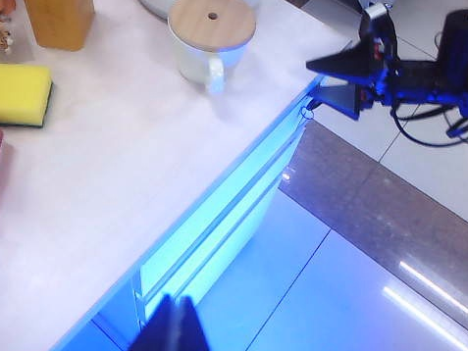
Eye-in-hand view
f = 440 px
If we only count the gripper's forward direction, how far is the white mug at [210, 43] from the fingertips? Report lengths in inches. 16.5 in
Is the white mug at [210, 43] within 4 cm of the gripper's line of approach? No
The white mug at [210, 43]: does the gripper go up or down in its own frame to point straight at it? Down
